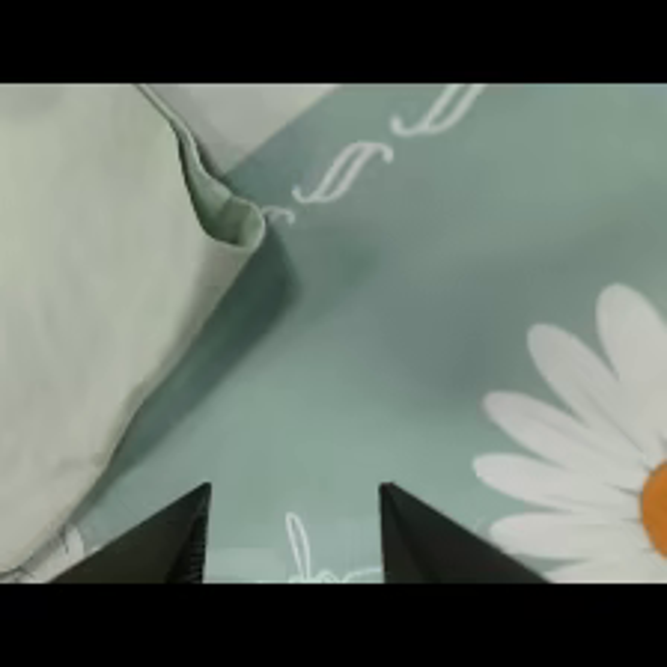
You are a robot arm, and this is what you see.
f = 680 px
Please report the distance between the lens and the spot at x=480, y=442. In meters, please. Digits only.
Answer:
0.195
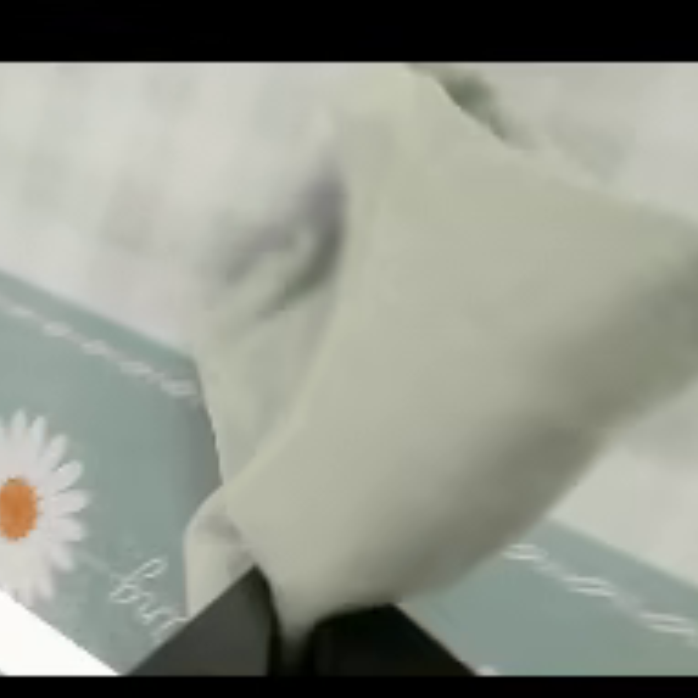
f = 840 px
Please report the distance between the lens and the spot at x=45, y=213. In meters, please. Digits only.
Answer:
0.528
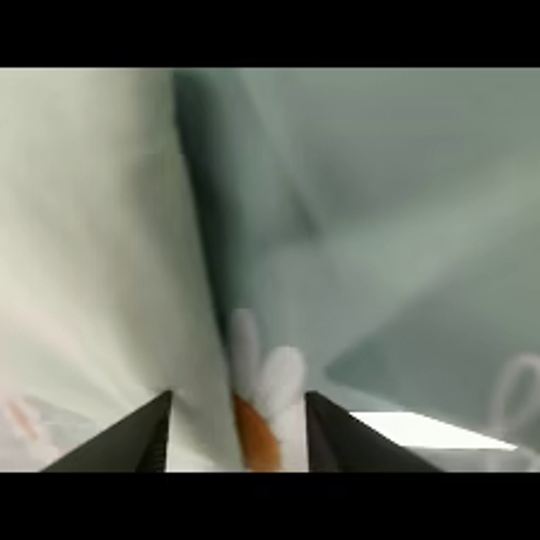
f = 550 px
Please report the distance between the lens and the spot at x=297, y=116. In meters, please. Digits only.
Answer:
0.135
